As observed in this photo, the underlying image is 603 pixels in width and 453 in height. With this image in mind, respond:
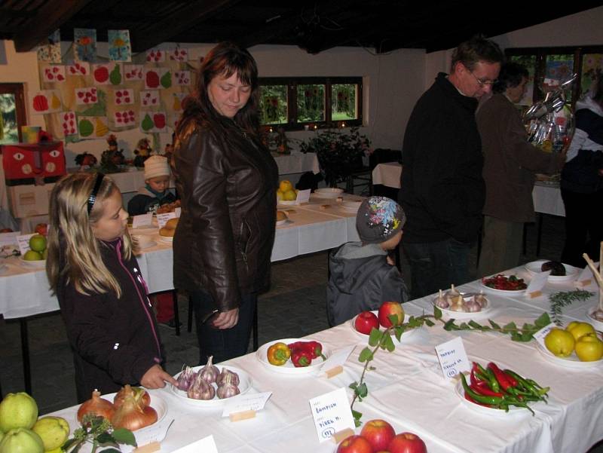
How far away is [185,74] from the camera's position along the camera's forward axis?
7371 millimetres

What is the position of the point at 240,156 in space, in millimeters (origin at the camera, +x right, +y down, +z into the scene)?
(-186, -215, 1824)

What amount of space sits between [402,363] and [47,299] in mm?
1746

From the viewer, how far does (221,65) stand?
1768 millimetres

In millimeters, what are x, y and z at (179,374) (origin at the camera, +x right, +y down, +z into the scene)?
(-311, 378, 1522)

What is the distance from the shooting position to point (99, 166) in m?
6.24

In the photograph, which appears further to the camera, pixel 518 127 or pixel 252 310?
pixel 518 127

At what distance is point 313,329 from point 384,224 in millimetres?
1769

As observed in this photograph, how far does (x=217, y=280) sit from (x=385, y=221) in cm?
67

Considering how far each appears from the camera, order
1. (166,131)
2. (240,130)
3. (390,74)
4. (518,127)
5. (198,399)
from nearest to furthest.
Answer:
(198,399) → (240,130) → (518,127) → (166,131) → (390,74)

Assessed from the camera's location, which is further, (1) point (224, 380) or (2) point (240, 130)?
(2) point (240, 130)

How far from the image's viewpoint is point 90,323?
5.30ft

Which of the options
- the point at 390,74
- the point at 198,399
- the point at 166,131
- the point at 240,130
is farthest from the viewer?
the point at 390,74

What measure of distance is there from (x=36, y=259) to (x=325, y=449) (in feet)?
6.46

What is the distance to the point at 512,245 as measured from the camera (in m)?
2.96

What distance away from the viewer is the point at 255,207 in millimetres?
1873

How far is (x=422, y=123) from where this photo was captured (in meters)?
2.34

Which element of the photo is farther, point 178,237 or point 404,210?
point 404,210

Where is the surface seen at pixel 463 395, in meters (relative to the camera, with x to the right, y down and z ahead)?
(0.39, 0.41, 1.44)

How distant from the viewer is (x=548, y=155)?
8.95 ft

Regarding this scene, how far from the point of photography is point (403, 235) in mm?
2490

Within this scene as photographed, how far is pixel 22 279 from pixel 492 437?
2112mm

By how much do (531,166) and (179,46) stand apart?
218 inches
